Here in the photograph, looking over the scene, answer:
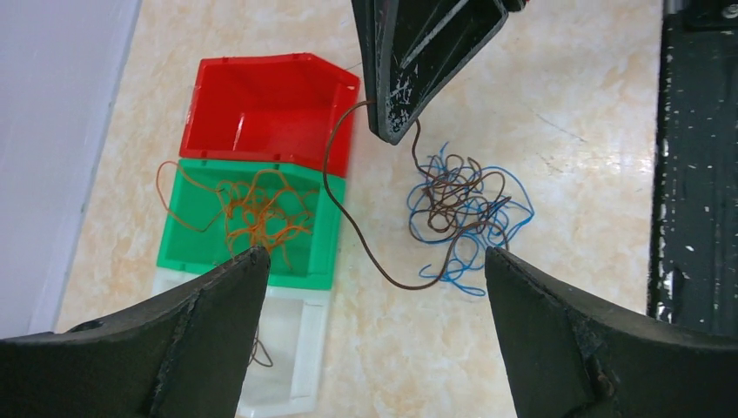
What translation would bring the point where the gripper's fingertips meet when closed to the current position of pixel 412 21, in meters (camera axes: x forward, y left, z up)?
(0.016, -0.017, 0.102)

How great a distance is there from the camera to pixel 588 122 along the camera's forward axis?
38.7 centimetres

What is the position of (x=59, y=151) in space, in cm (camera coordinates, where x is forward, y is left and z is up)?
(52.5, 44.6, 8.2)

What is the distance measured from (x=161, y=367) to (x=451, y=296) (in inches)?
13.50

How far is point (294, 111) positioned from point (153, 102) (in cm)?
23.2

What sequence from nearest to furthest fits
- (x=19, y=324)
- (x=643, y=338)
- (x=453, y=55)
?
(x=643, y=338)
(x=453, y=55)
(x=19, y=324)

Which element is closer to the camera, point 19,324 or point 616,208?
point 616,208

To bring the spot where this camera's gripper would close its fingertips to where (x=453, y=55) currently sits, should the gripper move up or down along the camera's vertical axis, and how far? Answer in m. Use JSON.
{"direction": "up", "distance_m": 0.094}

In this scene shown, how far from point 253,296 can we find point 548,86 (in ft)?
1.285

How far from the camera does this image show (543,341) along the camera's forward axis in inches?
3.77

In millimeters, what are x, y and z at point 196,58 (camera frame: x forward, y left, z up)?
(535, 257, 216)

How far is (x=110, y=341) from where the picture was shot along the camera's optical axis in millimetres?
62

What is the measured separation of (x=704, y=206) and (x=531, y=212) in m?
0.151

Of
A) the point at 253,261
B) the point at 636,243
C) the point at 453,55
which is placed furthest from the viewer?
the point at 636,243

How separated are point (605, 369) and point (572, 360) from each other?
1.2 cm

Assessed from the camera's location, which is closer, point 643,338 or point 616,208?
point 643,338

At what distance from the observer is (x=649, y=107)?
1.228 ft

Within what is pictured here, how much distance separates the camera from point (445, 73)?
183 mm

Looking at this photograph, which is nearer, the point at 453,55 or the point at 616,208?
the point at 453,55

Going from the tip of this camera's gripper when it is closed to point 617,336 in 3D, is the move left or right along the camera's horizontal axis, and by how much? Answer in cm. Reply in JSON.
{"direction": "right", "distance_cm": 4.4}

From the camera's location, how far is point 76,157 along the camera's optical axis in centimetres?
54.7

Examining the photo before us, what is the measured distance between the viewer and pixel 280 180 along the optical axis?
412 millimetres

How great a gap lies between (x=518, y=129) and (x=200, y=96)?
357 mm

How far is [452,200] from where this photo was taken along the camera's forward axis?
40.7 centimetres

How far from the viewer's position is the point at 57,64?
0.510 m

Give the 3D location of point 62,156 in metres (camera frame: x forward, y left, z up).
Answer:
(0.529, 0.446, 0.075)

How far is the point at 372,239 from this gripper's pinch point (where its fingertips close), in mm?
274
